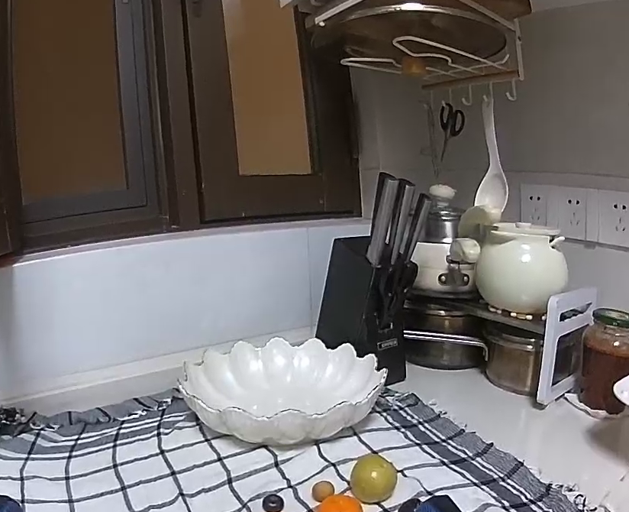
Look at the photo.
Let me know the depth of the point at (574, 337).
About 669 millimetres from the camera.

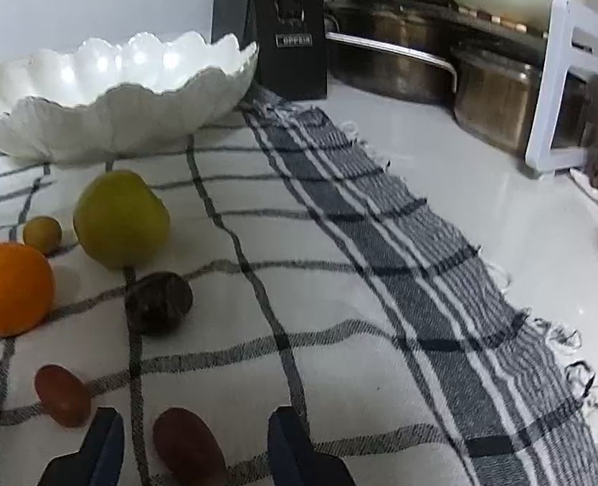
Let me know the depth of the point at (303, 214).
About 267 millimetres from the camera.

